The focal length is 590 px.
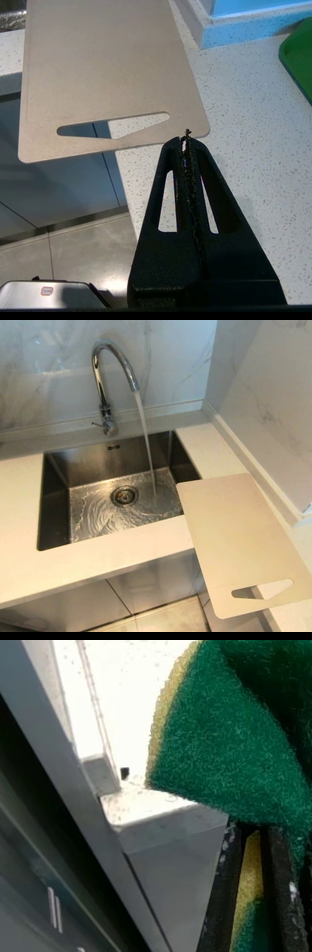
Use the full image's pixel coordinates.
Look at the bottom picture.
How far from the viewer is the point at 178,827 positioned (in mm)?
363

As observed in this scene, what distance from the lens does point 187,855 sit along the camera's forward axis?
0.421 metres

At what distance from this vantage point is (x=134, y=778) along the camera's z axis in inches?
14.09

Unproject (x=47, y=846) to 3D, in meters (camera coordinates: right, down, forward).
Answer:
(-0.062, 0.029, 0.356)

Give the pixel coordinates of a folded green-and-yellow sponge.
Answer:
[274,713]

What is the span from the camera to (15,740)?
318 mm

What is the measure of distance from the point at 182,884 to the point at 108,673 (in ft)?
0.565

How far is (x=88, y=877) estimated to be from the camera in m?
0.433

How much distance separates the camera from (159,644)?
0.409 m

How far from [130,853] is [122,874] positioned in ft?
0.158

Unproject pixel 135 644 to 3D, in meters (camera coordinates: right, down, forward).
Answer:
(-0.013, -0.104, 0.411)

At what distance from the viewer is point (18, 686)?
0.265 meters

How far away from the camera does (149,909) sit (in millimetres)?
491
